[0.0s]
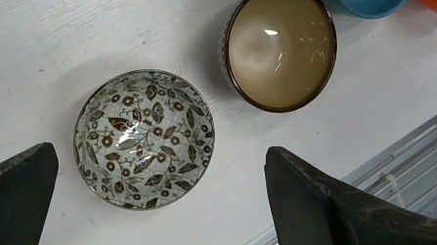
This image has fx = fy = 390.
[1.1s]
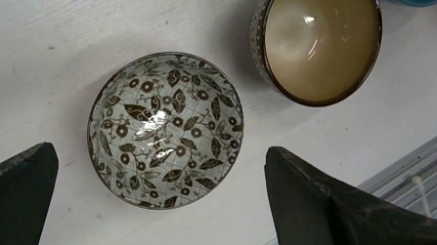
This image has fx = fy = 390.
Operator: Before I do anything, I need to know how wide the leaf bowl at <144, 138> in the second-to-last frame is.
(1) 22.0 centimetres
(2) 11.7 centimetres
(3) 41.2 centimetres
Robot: 2
